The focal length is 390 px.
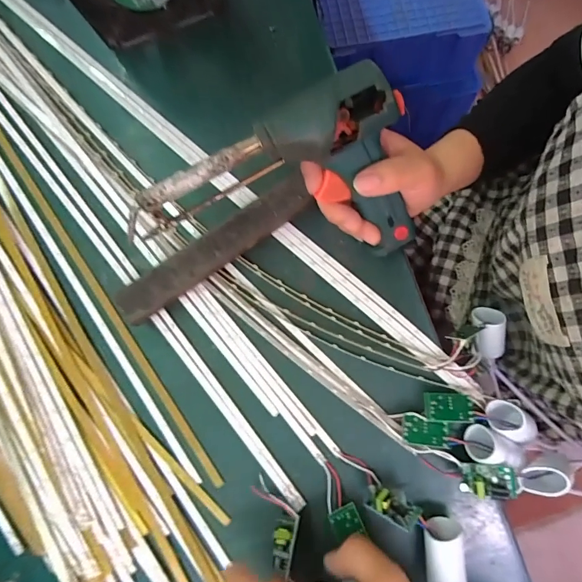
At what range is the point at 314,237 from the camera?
13.35 inches

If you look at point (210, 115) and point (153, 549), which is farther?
point (210, 115)

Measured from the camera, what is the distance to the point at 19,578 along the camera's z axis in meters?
0.338

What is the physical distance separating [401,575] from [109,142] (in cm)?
41.3

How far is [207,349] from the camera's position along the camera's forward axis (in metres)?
0.343

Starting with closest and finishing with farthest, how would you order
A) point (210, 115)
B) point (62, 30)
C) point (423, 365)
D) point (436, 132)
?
point (423, 365), point (62, 30), point (210, 115), point (436, 132)

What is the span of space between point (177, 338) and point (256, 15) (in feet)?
1.146

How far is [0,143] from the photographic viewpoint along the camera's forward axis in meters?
0.392

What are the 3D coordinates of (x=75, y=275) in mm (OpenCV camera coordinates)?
(-182, -16, 365)

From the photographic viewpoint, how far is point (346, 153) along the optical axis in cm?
24.8

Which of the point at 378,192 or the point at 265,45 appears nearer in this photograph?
the point at 378,192

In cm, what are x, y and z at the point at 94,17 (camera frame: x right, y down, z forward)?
(-17.3, -24.7, 35.8)

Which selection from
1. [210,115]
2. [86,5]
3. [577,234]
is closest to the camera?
[577,234]

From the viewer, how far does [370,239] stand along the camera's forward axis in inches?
11.37

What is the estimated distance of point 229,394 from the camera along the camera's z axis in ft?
1.101

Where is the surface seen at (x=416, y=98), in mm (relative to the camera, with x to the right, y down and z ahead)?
(307, -470, 874)

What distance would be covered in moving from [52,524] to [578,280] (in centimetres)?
41.3

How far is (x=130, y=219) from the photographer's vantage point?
0.361 meters

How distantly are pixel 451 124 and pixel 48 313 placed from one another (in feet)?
3.252

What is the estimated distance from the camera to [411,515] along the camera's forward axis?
27.9 cm

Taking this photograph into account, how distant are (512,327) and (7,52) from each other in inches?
22.22

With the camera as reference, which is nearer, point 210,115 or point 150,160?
point 150,160

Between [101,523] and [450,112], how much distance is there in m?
1.035
